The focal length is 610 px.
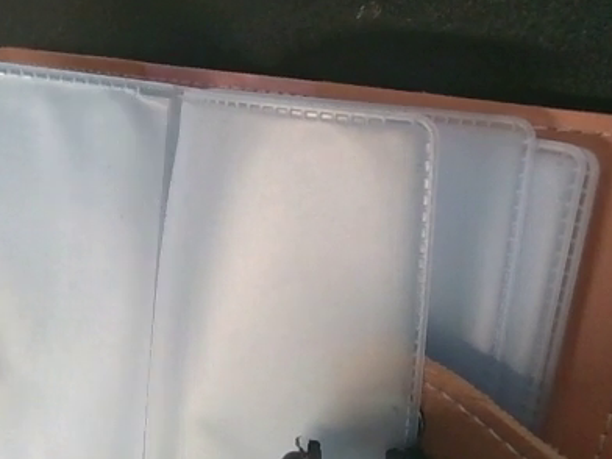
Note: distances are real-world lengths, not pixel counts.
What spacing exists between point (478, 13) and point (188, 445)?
85mm

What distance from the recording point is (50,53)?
15.2 centimetres

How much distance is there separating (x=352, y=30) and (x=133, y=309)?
2.48 inches

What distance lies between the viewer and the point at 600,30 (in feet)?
0.254

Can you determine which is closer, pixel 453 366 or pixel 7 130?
pixel 453 366

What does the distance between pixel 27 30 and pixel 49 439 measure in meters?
0.102

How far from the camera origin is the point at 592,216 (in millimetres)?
73

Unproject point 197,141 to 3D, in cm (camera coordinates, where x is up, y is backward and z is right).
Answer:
(1.4, -10.3, -1.8)

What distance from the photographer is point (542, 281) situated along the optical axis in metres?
0.074

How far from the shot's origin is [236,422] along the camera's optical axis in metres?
0.099

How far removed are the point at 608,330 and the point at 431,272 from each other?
0.075 feet

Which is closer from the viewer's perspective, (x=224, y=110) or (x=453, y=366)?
(x=453, y=366)

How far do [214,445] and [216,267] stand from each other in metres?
0.031

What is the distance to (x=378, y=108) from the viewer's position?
8.3 centimetres

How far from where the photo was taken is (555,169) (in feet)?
0.239

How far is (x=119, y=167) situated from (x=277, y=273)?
3.7 cm

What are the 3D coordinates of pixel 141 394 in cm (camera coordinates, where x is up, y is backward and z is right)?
(-3.2, -11.7, -3.2)

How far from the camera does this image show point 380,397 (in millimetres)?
82

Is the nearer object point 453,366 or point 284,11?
point 453,366

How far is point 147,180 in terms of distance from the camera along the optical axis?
109 millimetres

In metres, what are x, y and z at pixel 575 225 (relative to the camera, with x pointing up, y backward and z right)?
(0.000, -0.073, 0.033)
